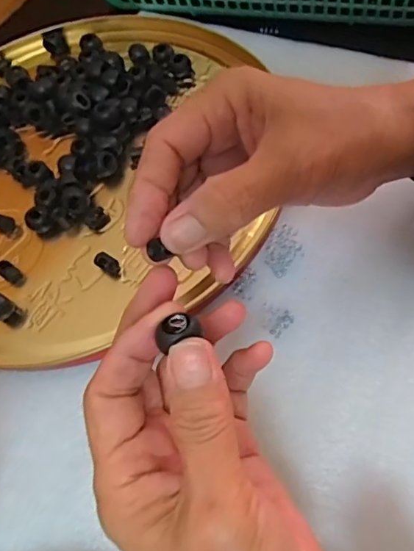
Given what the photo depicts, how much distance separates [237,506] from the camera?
0.541ft

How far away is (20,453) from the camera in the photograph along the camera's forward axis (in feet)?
0.959

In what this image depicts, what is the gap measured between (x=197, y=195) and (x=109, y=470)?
0.109 meters

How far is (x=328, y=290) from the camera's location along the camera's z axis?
288 mm

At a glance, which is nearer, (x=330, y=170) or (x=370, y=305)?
(x=330, y=170)

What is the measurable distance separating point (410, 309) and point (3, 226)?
272mm

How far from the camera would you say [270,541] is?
16.8 cm

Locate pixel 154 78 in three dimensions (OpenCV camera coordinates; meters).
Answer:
(-0.037, -0.150, 0.383)

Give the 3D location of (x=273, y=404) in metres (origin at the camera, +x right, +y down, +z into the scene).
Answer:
(0.038, 0.071, 0.266)

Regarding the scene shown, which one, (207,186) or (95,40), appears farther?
(95,40)

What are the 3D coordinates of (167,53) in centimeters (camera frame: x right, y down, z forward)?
(-2.8, -17.8, 39.7)

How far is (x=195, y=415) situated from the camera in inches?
7.12

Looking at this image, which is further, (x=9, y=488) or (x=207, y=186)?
(x=9, y=488)

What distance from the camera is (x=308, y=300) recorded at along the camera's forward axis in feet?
0.943

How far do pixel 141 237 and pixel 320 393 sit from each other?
13.3 centimetres

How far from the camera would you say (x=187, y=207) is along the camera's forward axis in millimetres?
205

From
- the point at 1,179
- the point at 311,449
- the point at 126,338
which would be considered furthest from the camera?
the point at 1,179

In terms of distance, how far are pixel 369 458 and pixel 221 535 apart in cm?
11.5

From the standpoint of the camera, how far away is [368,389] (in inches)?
10.27

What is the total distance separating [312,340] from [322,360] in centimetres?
1.3

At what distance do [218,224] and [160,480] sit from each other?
0.099m

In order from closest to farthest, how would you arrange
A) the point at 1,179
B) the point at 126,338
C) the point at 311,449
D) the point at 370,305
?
the point at 126,338
the point at 311,449
the point at 370,305
the point at 1,179

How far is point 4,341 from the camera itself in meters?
0.318
